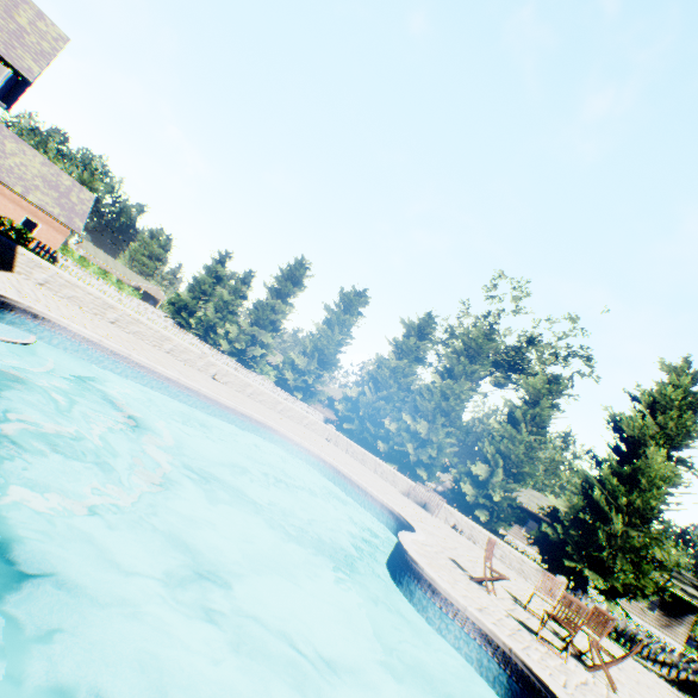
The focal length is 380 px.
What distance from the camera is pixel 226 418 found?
13845 mm

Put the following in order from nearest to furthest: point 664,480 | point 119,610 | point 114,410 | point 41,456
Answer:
point 119,610, point 41,456, point 114,410, point 664,480

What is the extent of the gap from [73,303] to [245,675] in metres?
13.4

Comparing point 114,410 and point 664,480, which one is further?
point 664,480

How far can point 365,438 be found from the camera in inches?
1142

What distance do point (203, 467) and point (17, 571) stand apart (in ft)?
28.4

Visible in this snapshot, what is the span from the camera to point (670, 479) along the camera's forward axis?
17.6 m

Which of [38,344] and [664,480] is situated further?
[664,480]

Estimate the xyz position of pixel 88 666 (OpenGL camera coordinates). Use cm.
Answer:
(-316, -387, -452)

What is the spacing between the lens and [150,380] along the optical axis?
11575 millimetres

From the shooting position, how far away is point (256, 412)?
1603 cm

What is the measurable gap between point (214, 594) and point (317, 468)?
842 cm

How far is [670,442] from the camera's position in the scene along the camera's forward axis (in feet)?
60.5

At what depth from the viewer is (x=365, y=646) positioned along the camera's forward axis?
7499 millimetres

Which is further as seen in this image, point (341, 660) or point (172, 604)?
point (341, 660)

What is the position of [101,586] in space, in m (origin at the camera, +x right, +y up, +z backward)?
(-3.84, -3.71, -5.82)

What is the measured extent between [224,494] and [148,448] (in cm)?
286

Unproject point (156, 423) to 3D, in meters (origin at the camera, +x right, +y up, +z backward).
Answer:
(-6.12, -2.40, -12.09)

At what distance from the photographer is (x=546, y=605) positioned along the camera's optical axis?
1277 cm

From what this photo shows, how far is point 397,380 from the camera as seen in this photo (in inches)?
1101

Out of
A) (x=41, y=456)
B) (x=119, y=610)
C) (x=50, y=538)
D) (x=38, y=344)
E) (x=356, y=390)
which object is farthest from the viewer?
(x=356, y=390)

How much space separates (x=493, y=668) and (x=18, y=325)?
1194cm

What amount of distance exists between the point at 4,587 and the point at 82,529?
2001 mm
